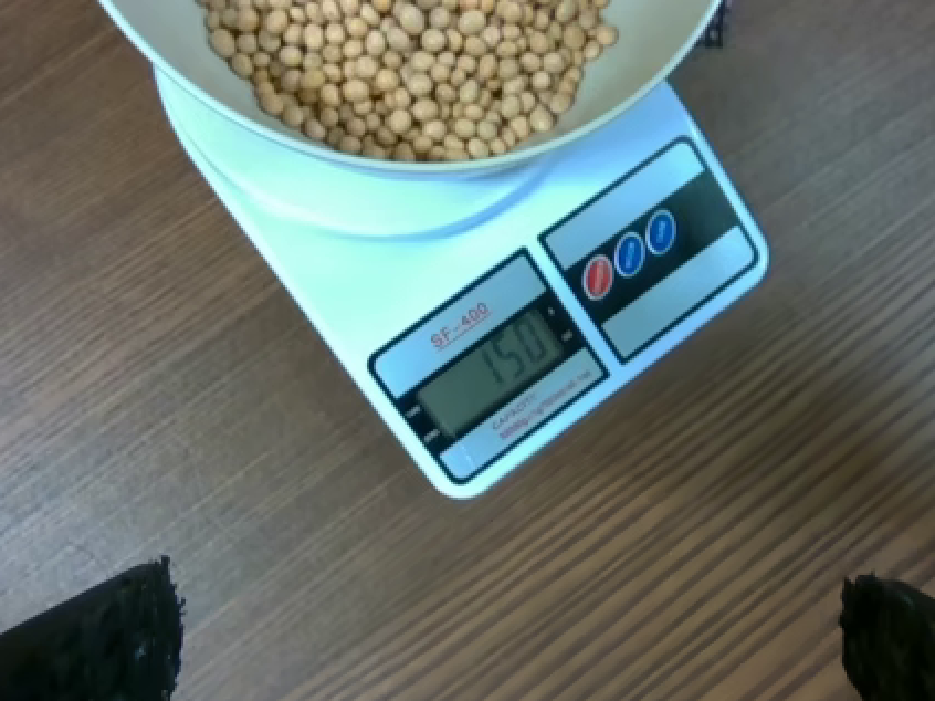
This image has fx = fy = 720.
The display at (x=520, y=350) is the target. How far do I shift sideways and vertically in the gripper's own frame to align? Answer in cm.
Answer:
The sideways and vertical offset from the gripper's axis to the display at (x=520, y=350) is 0.3 centimeters to the left and 3.8 centimeters down.
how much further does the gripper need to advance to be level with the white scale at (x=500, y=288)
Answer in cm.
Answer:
For the fingertips to be even with the white scale at (x=500, y=288), the arm must advance 16.3 centimeters.
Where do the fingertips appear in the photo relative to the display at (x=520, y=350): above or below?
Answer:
The fingertips appear below the display at (x=520, y=350) in the photo.
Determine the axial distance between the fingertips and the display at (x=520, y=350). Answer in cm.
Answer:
The axial distance from the jaws to the display at (x=520, y=350) is 15.7 centimeters.
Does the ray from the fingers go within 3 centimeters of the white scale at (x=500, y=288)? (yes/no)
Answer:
Yes
